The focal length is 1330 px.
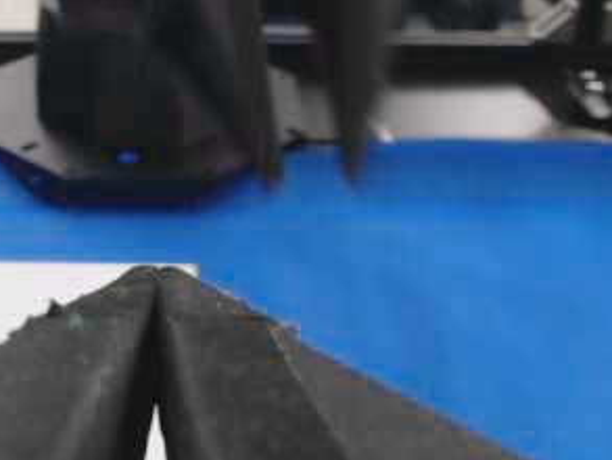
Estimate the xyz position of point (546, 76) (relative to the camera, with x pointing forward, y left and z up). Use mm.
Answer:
(957, -166, 107)

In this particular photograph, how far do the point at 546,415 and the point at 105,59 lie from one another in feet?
2.110

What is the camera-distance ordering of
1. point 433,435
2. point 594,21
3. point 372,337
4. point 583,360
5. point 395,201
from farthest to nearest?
point 594,21 > point 395,201 > point 372,337 > point 583,360 > point 433,435

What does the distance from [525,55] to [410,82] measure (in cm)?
9.0

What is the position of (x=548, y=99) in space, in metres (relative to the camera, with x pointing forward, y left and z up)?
(0.925, -0.162, 0.088)

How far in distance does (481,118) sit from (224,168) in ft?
0.685

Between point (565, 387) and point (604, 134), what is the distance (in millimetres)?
799

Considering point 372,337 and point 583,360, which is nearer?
point 583,360

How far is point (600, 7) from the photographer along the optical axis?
97.8 cm

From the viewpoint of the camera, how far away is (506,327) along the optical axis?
14.0 centimetres

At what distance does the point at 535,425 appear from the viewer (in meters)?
0.128

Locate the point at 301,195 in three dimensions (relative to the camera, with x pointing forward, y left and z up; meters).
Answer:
(0.779, 0.003, 0.020)

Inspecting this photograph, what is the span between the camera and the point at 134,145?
0.767 m

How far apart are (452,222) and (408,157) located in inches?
2.75

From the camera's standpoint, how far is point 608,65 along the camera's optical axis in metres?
0.974

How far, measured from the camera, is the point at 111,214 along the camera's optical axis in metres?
0.744

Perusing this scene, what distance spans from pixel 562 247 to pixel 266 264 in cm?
16.5

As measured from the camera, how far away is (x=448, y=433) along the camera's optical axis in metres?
0.080

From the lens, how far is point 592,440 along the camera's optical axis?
11.6 cm

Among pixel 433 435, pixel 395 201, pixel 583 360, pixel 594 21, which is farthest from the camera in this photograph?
pixel 594 21

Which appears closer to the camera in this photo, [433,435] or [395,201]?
[433,435]

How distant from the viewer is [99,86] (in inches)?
29.64

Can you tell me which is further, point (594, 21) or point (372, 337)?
point (594, 21)
